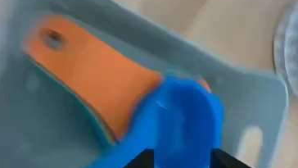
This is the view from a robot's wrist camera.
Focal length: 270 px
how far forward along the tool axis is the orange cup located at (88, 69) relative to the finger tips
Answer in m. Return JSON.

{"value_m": 0.049}

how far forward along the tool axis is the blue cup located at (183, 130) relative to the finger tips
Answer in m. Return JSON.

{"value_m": 0.055}

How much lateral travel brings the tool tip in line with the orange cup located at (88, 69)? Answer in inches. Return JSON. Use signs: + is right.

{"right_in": -1.9}

